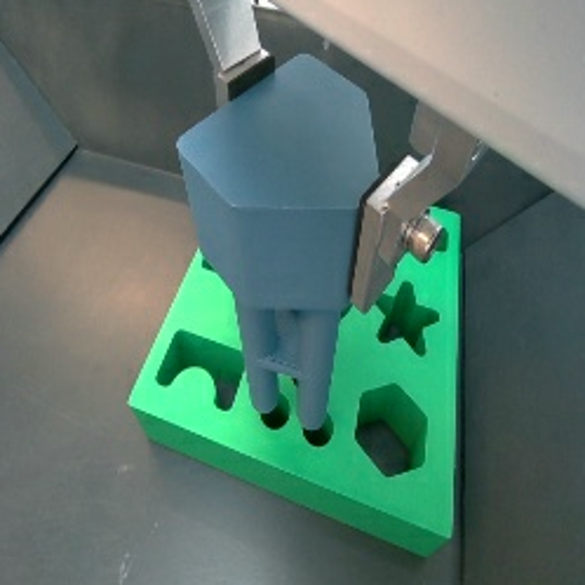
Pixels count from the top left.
Report the point-to-point distance between pixel <306, 459> and pixel <372, 492>.
[A] 8.3 cm [B] 4.6 cm
[B] 4.6 cm

Report the point-to-point distance between pixel <480, 426> and pixel <167, 304>.
[A] 15.2 cm [B] 7.8 cm [C] 29.6 cm [D] 4.0 cm
[C] 29.6 cm

Report the point-to-point distance between pixel <34, 438> and pixel <83, 337>.
[A] 15.1 cm [B] 7.7 cm [C] 3.9 cm
[B] 7.7 cm

Depth-wise, pixel <34, 438> or pixel <83, 337>: which comes first?
[A] pixel <34, 438> [B] pixel <83, 337>
[A] pixel <34, 438>

What's the camera depth reading for pixel <167, 304>?
[A] 70.3 cm [B] 10.1 cm [C] 19.3 cm [D] 36.9 cm
[D] 36.9 cm

